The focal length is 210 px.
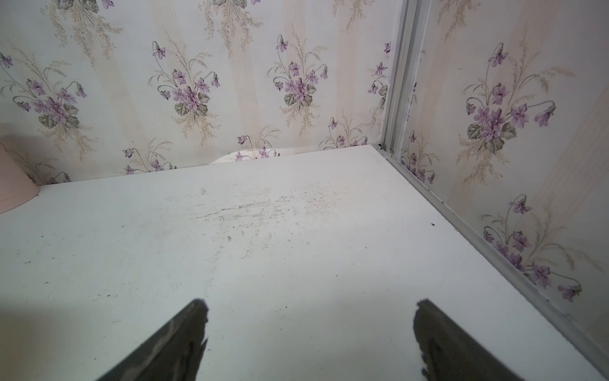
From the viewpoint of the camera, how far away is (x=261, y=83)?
43.7cm

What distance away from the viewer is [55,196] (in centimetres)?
37.9

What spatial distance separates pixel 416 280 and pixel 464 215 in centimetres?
21.0

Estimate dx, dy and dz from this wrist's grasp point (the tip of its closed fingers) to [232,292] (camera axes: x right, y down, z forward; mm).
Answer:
(-79, 51, 129)

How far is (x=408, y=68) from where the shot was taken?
0.452 metres

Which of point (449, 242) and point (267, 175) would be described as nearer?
point (449, 242)

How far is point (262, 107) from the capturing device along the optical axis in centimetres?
46.0

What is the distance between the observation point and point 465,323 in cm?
19.2

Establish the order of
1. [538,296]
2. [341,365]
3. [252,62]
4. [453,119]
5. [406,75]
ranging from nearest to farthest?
[341,365] → [538,296] → [453,119] → [252,62] → [406,75]

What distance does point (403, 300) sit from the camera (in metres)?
0.210

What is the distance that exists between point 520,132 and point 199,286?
1.381 feet

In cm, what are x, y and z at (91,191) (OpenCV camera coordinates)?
(-39.1, 0.3, 38.7)

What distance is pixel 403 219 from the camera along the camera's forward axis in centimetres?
29.9

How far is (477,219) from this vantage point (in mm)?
341

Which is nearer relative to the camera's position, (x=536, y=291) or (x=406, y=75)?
(x=536, y=291)

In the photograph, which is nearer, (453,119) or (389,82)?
(453,119)

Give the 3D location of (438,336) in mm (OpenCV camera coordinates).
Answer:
(48, 50, 78)

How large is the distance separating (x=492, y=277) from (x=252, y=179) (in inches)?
14.14

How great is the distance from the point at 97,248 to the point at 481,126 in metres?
0.558

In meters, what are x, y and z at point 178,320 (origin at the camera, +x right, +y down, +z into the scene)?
(-0.047, 0.045, 0.078)

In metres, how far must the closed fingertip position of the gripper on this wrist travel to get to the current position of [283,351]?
0.117

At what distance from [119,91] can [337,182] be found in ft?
1.424

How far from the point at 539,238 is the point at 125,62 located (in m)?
0.674

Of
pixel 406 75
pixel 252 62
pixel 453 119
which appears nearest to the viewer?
pixel 453 119

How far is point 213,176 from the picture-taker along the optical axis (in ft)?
1.357

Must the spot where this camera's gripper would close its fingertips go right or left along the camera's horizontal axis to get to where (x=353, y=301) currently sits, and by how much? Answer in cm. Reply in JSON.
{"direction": "right", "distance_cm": 4.6}

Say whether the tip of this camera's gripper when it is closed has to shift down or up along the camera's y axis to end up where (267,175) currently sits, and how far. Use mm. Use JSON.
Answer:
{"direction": "up", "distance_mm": 76}
